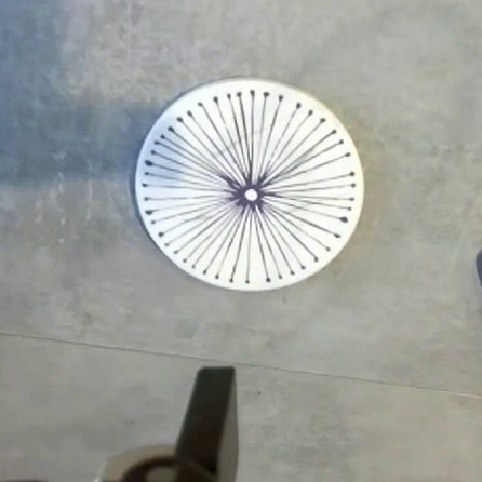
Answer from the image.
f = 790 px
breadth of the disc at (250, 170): 10 centimetres.
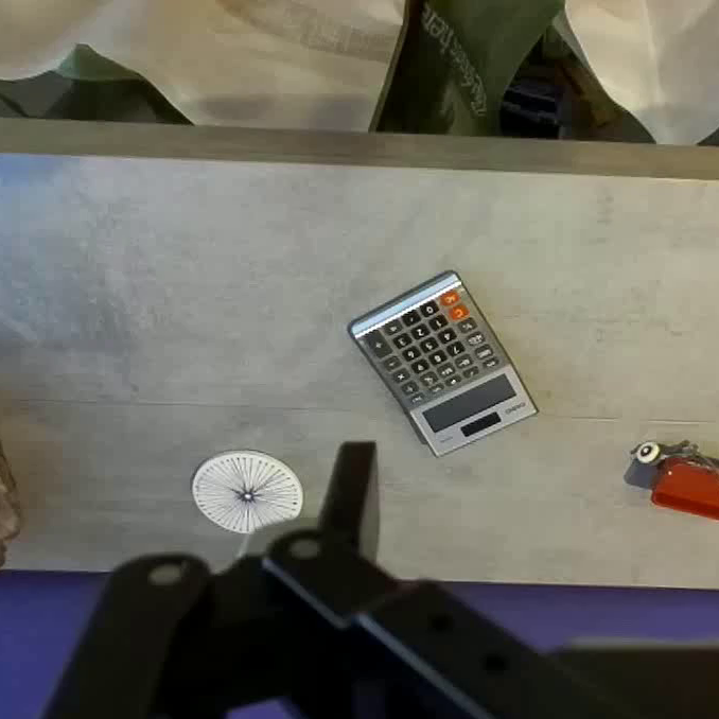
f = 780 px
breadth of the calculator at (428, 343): 10 centimetres.
